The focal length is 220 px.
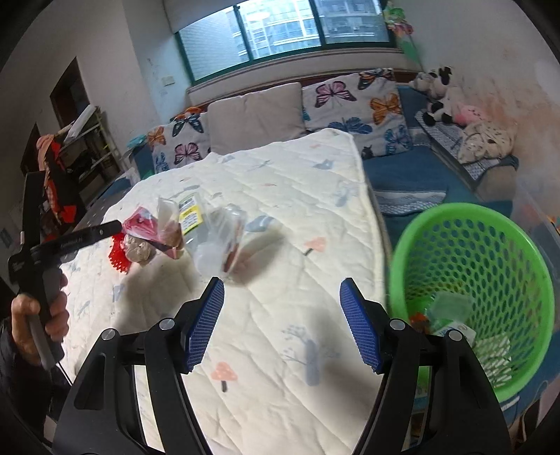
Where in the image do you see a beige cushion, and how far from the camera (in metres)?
(259, 115), 1.055 metres

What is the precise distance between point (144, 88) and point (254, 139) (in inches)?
44.16

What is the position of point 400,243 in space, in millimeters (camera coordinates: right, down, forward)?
(134, 20, 215)

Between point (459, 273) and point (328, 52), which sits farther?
point (328, 52)

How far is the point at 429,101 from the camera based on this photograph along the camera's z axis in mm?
875

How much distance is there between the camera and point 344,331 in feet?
0.568

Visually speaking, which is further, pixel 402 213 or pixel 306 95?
pixel 306 95

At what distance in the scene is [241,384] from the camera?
0.507 feet

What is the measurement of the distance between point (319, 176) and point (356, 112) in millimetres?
806

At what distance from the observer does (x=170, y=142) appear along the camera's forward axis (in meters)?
1.180

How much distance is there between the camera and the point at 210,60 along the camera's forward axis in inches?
63.24

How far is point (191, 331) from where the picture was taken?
70 mm

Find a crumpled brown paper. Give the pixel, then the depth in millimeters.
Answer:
(138, 250), 302 millimeters

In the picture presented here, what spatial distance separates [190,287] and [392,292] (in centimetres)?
23.9

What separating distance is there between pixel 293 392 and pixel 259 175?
0.391 metres

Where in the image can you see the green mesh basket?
(468, 227)

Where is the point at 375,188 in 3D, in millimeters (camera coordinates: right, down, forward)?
(382, -151, 817)

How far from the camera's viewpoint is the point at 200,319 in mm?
80

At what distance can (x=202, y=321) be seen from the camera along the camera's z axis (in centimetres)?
8.1

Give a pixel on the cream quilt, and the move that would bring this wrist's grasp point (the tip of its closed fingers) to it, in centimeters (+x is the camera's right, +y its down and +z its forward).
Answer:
(280,196), offset (-0.3, -8.7, 23.4)

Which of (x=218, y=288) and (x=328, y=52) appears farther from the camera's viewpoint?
(x=328, y=52)
